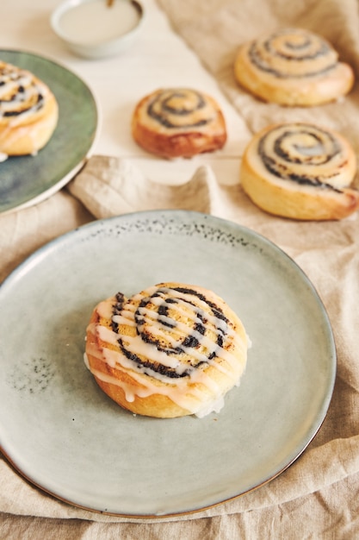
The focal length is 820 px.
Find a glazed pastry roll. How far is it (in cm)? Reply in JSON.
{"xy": [166, 350], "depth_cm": 50.8}
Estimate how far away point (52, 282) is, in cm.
58.2
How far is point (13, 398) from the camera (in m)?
0.518
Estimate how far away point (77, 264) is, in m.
0.593
